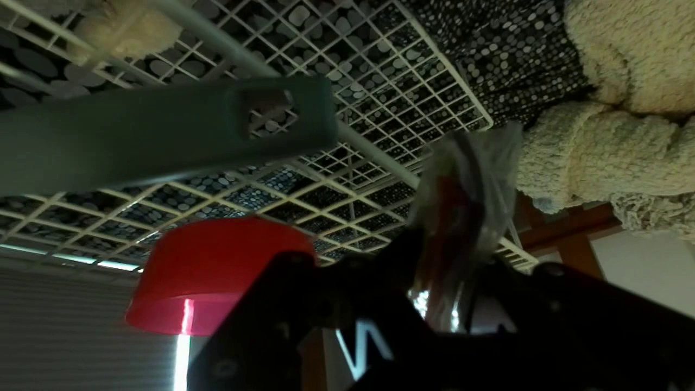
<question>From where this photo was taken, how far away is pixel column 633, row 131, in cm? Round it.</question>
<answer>about 61cm</answer>
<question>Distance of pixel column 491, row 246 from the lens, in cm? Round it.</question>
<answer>about 13cm</answer>
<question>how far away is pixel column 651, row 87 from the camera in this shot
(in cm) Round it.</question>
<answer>about 58cm</answer>
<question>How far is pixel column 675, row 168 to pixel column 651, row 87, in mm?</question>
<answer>about 125mm</answer>
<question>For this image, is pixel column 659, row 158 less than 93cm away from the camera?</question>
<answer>yes</answer>
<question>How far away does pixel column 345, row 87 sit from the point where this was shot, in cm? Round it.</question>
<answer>about 40cm</answer>
